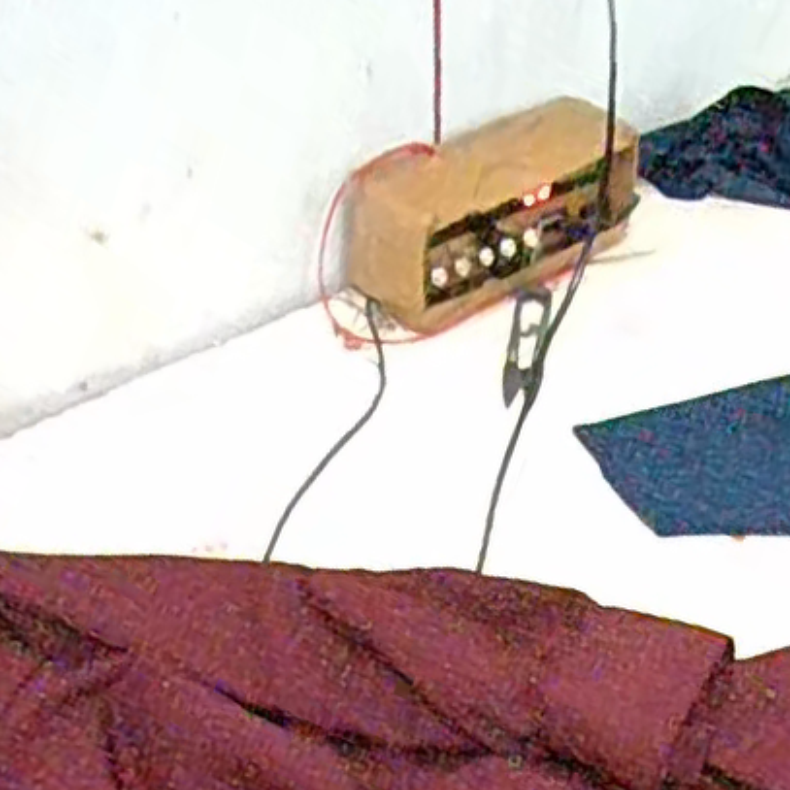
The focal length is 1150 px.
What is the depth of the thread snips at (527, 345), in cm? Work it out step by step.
Edge pixels: (533, 287), (512, 406)
True size ≈ 7.3 cm
Apparent size = √((533 - 512)² + (406 - 287)²) = 121 px
Distance = focal length × true size / apparent size = 1150 × 7.3 / 121 = 69.4 cm
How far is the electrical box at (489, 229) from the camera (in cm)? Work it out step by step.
Edge pixels: (341, 276), (637, 140)
True size ≈ 20.5 cm
Apparent size = √((637 - 341)² + (276 - 140)²) = 326 px
Distance = focal length × true size / apparent size = 1150 × 20.5 / 326 = 72.3 cm
